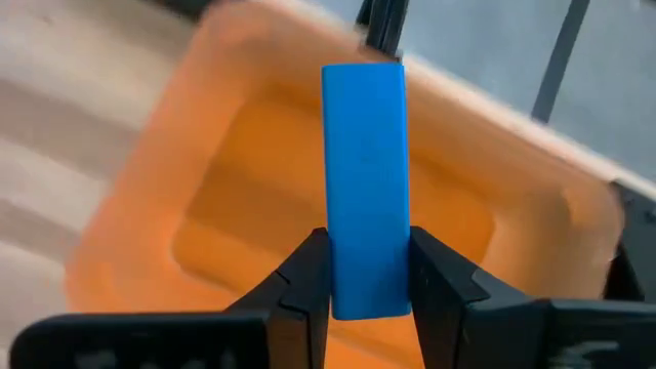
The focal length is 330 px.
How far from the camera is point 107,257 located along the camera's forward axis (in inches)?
6.51

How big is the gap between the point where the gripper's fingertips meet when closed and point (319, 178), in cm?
8.3

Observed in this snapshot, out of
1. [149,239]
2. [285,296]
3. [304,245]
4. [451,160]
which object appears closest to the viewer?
[285,296]

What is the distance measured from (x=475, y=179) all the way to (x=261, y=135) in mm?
128

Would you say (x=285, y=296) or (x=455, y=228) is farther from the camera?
(x=455, y=228)

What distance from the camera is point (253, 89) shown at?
18.3 cm

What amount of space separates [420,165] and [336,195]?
0.374ft

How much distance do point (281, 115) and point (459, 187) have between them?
0.113 m

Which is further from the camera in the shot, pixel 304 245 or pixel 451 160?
pixel 451 160

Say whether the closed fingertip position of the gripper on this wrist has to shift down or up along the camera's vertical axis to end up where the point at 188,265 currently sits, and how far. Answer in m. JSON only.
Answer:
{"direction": "down", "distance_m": 0.023}

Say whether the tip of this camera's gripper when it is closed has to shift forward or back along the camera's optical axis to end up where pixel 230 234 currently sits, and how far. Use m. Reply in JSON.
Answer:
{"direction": "forward", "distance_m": 0.067}

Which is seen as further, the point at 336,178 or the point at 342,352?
the point at 342,352

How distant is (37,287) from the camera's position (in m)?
0.159

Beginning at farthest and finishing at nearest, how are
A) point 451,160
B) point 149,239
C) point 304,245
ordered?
point 451,160 > point 149,239 > point 304,245

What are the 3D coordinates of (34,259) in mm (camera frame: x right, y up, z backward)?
(-146, -36, -160)

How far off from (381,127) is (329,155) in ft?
0.056

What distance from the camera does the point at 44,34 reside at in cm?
16.7

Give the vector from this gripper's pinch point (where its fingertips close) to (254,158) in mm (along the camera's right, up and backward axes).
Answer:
(-54, 33, -72)

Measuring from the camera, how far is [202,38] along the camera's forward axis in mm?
177

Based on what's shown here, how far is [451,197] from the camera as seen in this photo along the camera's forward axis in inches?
7.86

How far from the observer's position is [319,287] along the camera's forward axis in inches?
2.88

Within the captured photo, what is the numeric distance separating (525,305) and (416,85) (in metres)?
0.157

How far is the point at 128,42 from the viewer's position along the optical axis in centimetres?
17.4

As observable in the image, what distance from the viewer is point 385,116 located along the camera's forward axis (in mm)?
96

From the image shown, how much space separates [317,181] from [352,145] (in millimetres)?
92

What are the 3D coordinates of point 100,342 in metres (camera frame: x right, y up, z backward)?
(-0.026, -0.018, -0.037)

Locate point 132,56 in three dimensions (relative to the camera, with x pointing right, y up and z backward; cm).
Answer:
(-10.7, 6.8, -17.4)
